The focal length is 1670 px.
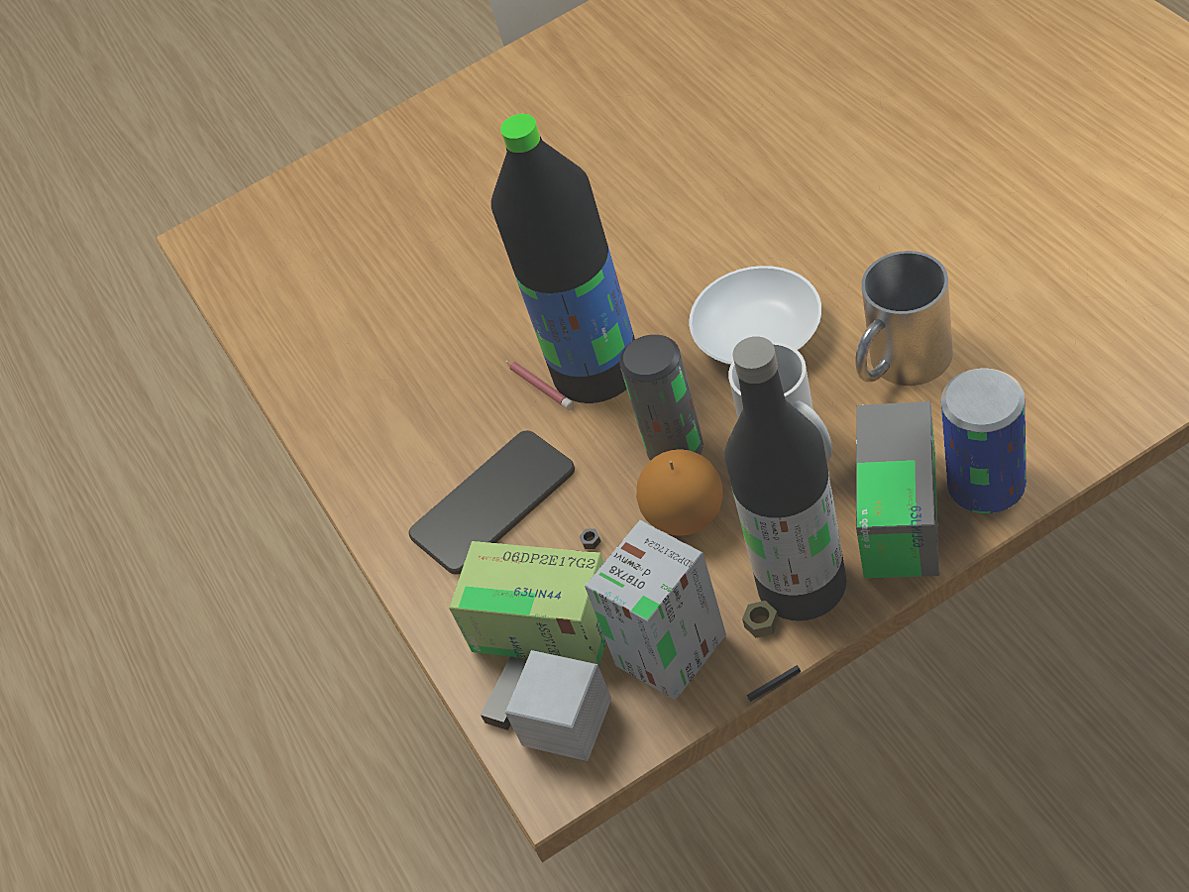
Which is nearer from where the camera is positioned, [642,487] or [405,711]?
[642,487]

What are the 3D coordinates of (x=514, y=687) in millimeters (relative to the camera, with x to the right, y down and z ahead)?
(-67, 202, 1397)

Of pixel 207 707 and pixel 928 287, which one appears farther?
pixel 207 707

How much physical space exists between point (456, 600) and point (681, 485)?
0.703 feet

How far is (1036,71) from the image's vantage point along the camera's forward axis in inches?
68.52

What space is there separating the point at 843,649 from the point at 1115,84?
0.711 meters

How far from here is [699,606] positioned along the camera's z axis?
1.337 m

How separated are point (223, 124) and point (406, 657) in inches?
56.67

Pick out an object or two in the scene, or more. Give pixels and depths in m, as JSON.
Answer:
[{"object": "box", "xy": [528, 602], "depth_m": 1.375}, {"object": "mug", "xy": [906, 334], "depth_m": 1.468}]

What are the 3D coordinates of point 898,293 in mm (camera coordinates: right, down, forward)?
(279, -140, 1531)

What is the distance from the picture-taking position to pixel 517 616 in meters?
1.372

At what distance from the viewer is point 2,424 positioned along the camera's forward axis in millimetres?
3063

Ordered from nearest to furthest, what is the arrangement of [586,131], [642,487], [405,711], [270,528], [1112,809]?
1. [642,487]
2. [586,131]
3. [1112,809]
4. [405,711]
5. [270,528]

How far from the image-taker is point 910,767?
2.272 metres

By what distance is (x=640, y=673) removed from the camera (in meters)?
1.378

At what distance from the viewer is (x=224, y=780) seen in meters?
2.491

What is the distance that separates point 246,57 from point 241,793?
1.780 m

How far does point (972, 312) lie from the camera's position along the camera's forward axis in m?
1.560
